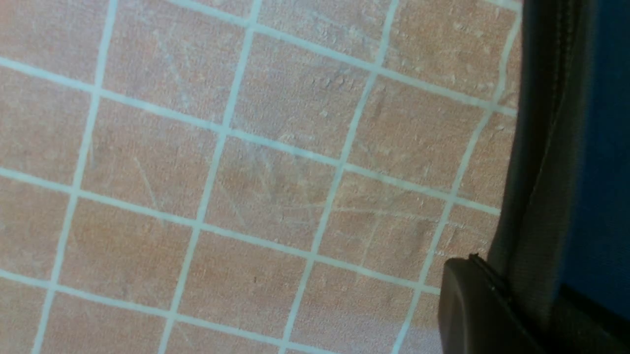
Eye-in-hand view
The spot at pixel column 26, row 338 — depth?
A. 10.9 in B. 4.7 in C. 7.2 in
C
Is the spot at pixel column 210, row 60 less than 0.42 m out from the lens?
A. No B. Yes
B
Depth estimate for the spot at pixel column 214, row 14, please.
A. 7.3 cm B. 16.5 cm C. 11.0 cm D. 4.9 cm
B
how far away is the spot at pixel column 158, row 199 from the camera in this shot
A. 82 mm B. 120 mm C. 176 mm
C
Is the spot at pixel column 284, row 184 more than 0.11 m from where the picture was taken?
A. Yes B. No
A
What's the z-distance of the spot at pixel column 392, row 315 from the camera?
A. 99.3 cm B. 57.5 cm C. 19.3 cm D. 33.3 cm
C
